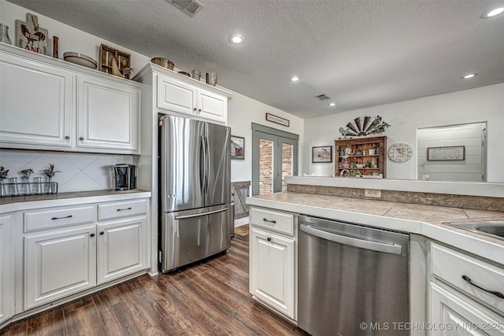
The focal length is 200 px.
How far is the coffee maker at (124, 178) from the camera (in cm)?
227.0
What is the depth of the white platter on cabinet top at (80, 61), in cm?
194.9
